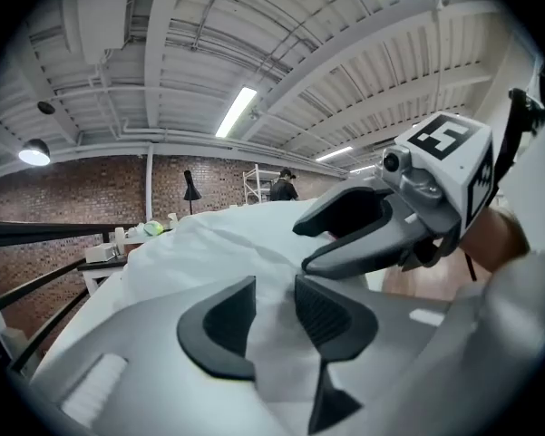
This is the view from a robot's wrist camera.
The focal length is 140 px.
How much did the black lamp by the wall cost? Can't tell from the photo.
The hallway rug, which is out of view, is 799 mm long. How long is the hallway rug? 799 mm.
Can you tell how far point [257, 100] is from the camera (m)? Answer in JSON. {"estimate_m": 2.00}
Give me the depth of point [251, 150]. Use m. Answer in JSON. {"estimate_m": 3.42}
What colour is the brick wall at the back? Reddish brown.
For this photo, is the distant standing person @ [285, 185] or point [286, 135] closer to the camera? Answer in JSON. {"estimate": "distant standing person @ [285, 185]"}
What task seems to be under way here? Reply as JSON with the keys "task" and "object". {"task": "handling or arranging fabric with grippers", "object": "white cloth"}
